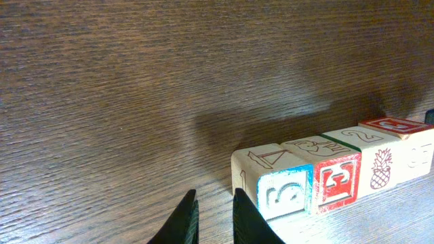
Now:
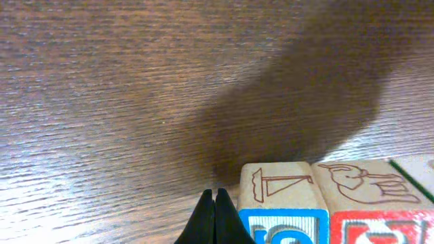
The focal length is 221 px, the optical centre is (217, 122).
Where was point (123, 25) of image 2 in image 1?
[72, 48]
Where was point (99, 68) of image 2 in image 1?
[55, 87]
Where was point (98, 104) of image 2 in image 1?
[59, 118]
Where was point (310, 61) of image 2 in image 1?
[245, 61]
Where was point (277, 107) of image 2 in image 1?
[222, 103]
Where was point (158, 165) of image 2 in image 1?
[122, 167]
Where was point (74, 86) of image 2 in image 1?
[34, 105]
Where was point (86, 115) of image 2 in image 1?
[49, 130]
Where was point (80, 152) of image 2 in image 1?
[47, 163]
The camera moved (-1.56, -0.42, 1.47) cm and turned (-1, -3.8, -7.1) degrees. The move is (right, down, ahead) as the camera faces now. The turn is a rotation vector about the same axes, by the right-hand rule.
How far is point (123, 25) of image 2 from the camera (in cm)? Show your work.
Match in image 1: (72, 48)
Lens distortion: small
Without the rotation = (72, 48) rotated by (1, 3.8, 7.1) degrees = (101, 31)
Parallax in x = 101 − 123 = -22 px
Pixels from centre = 101 − 217 = -116 px
Depth = (focal length × move right − pixels from centre × move ahead) ÷ parallax = (221 × (-1.56) − (-116) × 1.47) ÷ (-22) = (-344.76 − (-170.52)) ÷ (-22) = -174.24 ÷ (-22) = 7.9 cm
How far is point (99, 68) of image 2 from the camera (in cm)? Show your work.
Match in image 1: (55, 87)
Lens distortion: small
Without the rotation = (55, 87) rotated by (1, 3.8, 7.1) degrees = (81, 67)
Parallax in x = 81 − 99 = -18 px
Pixels from centre = 81 − 217 = -136 px
Depth = (focal length × move right − pixels from centre × move ahead) ÷ parallax = (221 × (-1.56) − (-136) × 1.47) ÷ (-18) = (-344.76 − (-199.92)) ÷ (-18) = -144.84 ÷ (-18) = 8.0 cm
